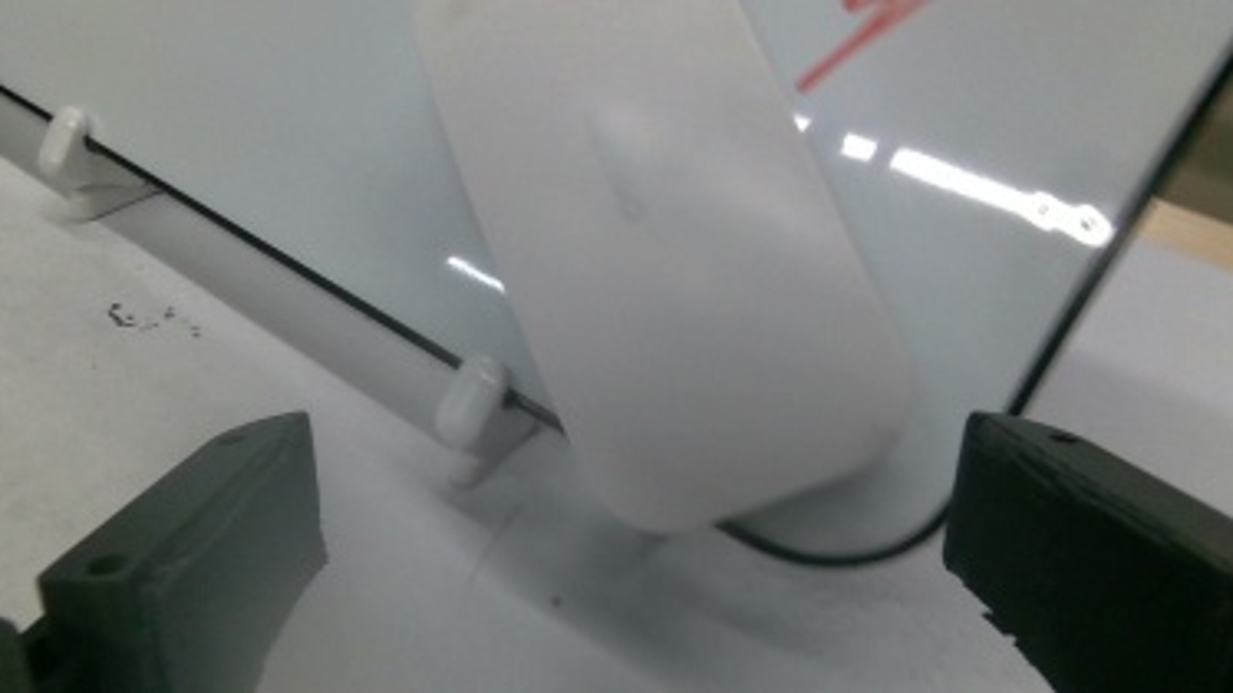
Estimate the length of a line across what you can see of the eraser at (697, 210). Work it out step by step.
True size ~ 6.3 cm
Opposite edges: (507, 289), (812, 163)
Size in the image = sqrt((812 - 507)**2 + (289 - 163)**2) = 330 px
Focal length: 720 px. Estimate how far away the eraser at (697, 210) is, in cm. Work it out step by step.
Depth = focal length * true size / size in the image = 720 * 6.3 / 330 = 13.7 cm
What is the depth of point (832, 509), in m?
0.14
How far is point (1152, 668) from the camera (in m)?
0.06
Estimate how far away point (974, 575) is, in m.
0.09
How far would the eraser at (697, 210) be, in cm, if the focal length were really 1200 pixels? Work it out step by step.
Depth = focal length * true size / size in the image = 1200 * 6.3 / 330 = 22.9 cm
